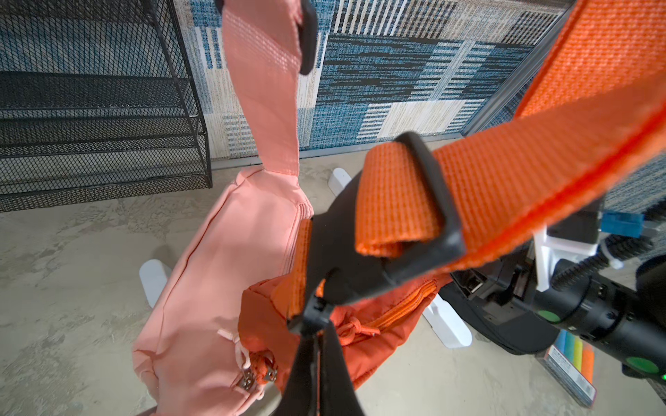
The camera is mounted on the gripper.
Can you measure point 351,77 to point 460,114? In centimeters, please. About 42.2 centimeters.
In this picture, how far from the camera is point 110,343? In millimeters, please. About 336 millimeters.
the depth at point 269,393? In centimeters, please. About 31.0 centimeters.
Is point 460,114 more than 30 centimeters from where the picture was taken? Yes.
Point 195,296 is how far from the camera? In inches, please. About 10.3 inches.
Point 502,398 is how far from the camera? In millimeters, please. About 402 millimeters.
